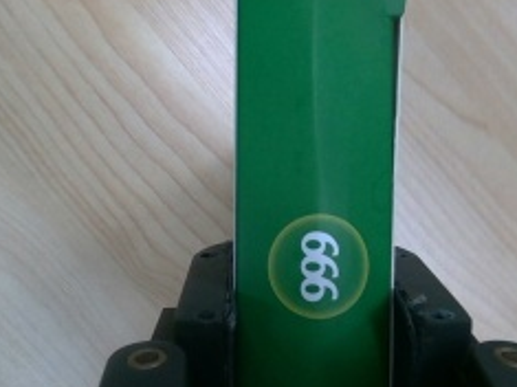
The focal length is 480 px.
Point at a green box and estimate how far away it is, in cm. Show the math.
Pixel: (317, 38)
Edge pixels: (237, 256), (391, 258)
Span in pixels = sqrt((391 - 237)^2 + (258 - 256)^2) = 154 px
True span: about 2.8 cm
Depth = focal length * true span / span in pixels = 480 * 2.8 / 154 = 8.7 cm
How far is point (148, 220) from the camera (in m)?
0.228
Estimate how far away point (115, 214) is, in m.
0.226
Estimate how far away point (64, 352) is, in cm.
23.0
